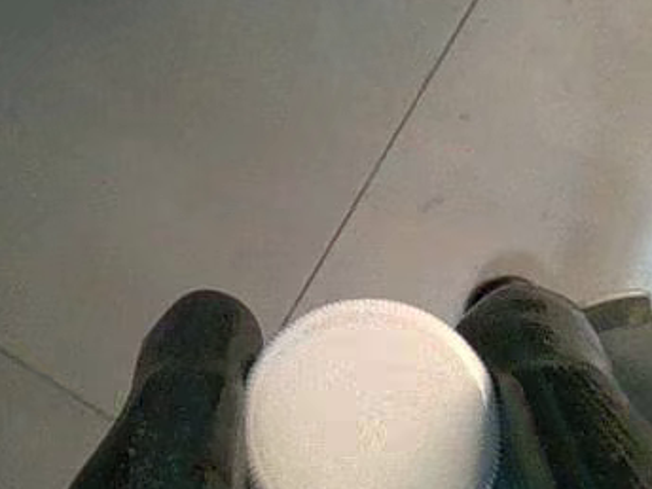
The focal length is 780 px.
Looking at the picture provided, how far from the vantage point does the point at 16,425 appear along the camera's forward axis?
67.9cm

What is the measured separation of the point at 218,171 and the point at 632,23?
322mm

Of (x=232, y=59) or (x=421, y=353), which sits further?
(x=232, y=59)

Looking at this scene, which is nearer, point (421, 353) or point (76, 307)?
point (421, 353)

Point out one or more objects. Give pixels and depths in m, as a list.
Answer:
- white-lidded jar (370, 433): 0.081 m

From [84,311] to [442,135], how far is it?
0.329 m

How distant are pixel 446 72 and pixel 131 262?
29.2 cm

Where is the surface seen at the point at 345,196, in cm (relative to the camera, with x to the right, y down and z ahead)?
(1.5, -3.7, 60.6)

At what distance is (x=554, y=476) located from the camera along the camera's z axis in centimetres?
6.7

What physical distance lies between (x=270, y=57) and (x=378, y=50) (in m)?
0.083

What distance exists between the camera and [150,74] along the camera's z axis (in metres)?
0.615

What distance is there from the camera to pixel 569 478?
6.5cm

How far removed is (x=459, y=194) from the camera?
0.595 meters

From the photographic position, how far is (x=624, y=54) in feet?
1.864

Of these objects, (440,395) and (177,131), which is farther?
(177,131)

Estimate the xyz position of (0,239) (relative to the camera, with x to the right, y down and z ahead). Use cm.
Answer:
(-27.8, -0.4, 65.3)

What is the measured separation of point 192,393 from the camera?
0.076 m

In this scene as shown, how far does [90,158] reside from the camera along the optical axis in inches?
24.80
